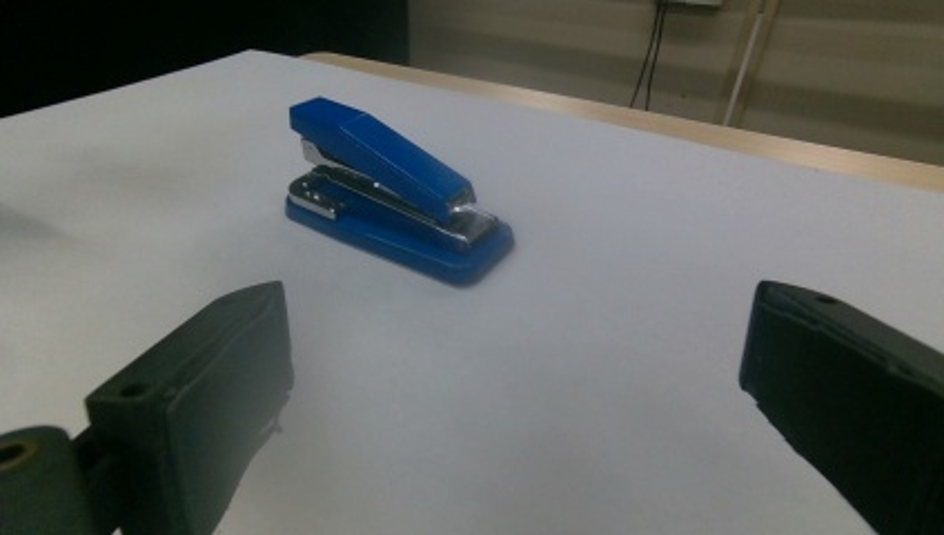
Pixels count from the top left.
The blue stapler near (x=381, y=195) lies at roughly 25.4 centimeters from the camera.
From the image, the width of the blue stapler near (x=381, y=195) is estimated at 5.8 centimeters.
